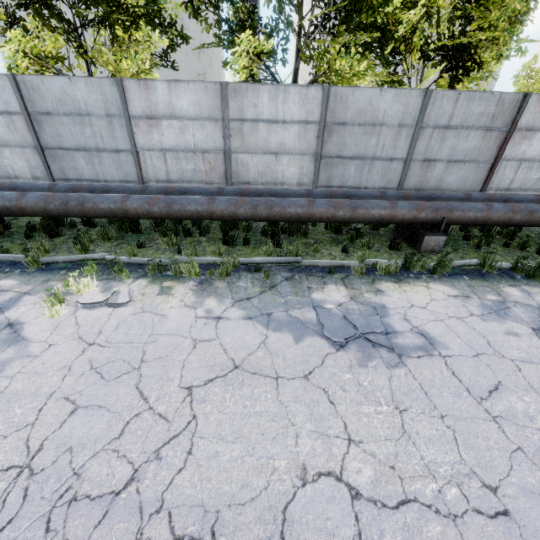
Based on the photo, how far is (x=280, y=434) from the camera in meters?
3.13

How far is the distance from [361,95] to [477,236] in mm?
5161

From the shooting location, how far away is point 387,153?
28.2ft

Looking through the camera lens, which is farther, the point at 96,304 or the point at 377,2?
the point at 377,2

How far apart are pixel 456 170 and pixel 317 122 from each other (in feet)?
16.1

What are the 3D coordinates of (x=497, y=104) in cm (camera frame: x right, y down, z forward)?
(663, -484, 788)

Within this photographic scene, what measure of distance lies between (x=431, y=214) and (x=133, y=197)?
7186mm

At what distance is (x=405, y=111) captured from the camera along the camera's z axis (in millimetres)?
7949

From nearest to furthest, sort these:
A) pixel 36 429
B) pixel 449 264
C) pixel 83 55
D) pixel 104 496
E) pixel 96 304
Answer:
pixel 104 496 → pixel 36 429 → pixel 96 304 → pixel 449 264 → pixel 83 55

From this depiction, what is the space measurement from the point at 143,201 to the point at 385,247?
628cm

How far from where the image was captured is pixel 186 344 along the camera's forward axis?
425 centimetres

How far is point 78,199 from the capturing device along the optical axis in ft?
20.7

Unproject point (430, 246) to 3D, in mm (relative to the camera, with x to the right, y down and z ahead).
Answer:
(4190, -605, 7039)

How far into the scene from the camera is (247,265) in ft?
20.9

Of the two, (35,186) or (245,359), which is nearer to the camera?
(245,359)

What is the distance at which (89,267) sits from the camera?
5.68 metres

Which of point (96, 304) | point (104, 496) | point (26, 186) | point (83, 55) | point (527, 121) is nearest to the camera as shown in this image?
point (104, 496)

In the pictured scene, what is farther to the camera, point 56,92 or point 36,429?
point 56,92

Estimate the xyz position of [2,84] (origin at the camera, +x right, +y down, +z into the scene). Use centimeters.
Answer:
(-745, -515, 750)

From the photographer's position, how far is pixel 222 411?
11.0 feet

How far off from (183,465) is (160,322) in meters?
2.35

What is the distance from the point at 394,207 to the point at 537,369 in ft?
13.3

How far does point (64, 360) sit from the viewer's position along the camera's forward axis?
154 inches
